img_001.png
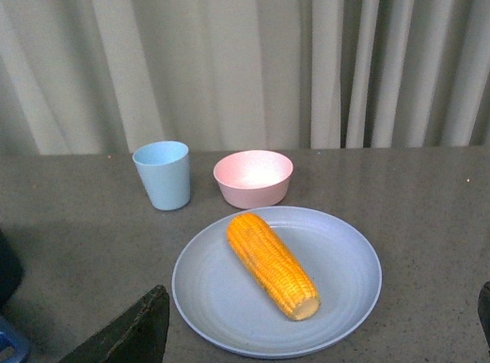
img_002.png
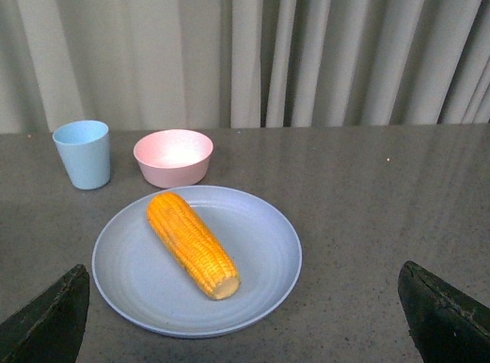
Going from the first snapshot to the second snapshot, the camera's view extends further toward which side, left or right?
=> right
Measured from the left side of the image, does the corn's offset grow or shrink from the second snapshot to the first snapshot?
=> grow
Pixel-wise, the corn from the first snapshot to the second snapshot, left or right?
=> left
